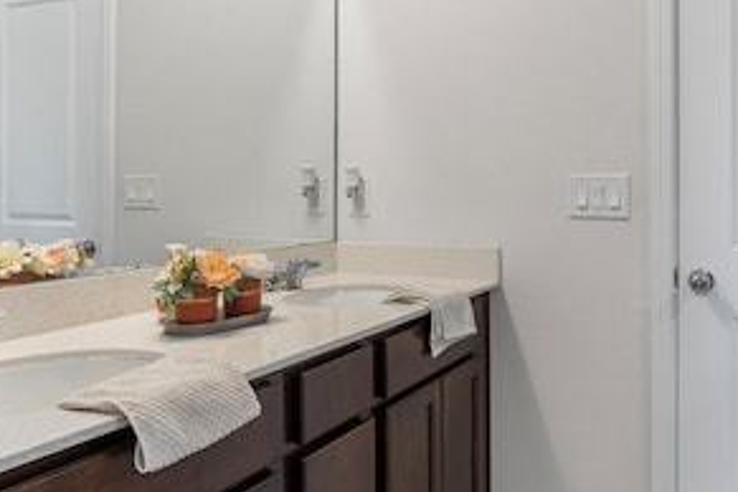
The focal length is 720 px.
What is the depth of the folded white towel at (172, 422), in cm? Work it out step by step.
Endpoints: (61, 404), (260, 413)
Physical size ≈ 29.0 cm
Apparent size = sqrt((260 - 61)^2 + (413 - 404)^2) = 199 px
Distance = focal length * physical size / apparent size = 720 * 29.0 / 199 = 104.9 cm
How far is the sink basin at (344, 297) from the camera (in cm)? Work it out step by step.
Endpoints: (282, 299), (392, 294)
Physical size ≈ 32.1 cm
Apparent size = sqrt((392 - 282)^2 + (299 - 294)^2) = 110 px
Distance = focal length * physical size / apparent size = 720 * 32.1 / 110 = 210.1 cm
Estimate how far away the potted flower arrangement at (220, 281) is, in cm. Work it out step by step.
Endpoints: (153, 284), (266, 284)
Physical size ≈ 23.2 cm
Apparent size = 266 - 153 = 113 px
Distance = focal length * physical size / apparent size = 720 * 23.2 / 113 = 147.8 cm
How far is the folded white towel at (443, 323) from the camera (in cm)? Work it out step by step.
Endpoints: (386, 302), (472, 302)
Physical size ≈ 21.6 cm
Apparent size = 472 - 386 = 86 px
Distance = focal length * physical size / apparent size = 720 * 21.6 / 86 = 180.8 cm
